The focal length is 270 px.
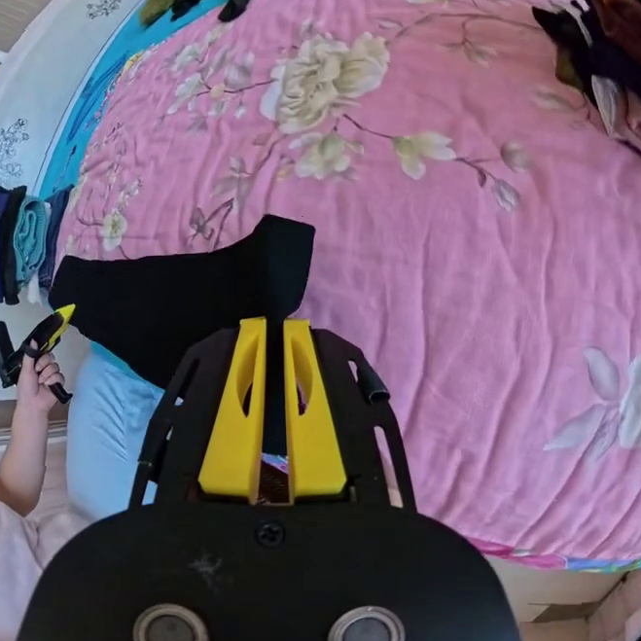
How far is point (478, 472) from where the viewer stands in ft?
0.639

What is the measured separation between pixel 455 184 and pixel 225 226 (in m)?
0.259

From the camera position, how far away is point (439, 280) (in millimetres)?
219

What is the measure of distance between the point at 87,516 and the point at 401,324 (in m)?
0.594

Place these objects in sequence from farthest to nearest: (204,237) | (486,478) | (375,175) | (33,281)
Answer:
1. (33,281)
2. (204,237)
3. (375,175)
4. (486,478)

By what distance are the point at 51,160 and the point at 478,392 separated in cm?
161.1

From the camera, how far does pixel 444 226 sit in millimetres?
218

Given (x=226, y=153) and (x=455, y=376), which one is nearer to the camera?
(x=455, y=376)

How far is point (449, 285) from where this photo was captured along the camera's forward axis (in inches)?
8.50

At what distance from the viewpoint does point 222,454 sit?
0.062 meters

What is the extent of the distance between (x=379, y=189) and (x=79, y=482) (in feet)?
2.213

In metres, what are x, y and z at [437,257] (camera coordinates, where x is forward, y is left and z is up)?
(0.220, -0.100, 0.052)

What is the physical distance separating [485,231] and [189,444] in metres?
0.250

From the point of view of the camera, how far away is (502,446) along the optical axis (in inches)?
7.41

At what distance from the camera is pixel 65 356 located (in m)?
1.194

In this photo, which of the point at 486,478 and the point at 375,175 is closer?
the point at 486,478

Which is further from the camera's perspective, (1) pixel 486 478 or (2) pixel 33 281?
(2) pixel 33 281

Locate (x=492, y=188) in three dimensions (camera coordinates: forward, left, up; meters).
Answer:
(0.203, -0.156, 0.114)

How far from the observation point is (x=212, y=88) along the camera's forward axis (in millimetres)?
352

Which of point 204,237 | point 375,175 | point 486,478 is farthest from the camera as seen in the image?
point 204,237

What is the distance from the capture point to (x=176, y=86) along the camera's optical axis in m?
0.389

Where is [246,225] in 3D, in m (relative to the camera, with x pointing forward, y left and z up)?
(0.301, 0.085, 0.112)

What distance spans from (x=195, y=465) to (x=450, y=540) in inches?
2.46
